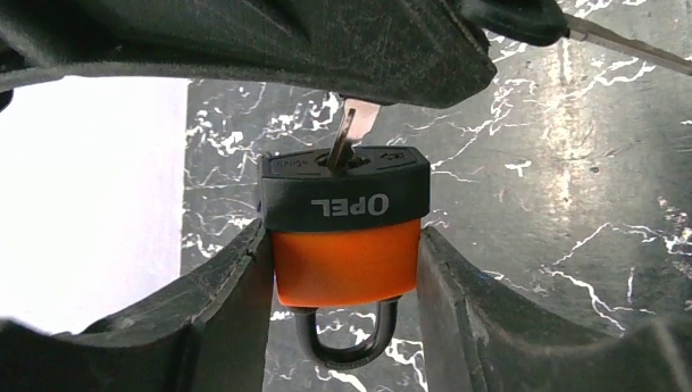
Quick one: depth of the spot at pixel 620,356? 4.2 cm
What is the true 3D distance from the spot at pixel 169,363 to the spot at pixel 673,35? 24.3 cm
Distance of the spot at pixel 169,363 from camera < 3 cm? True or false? false
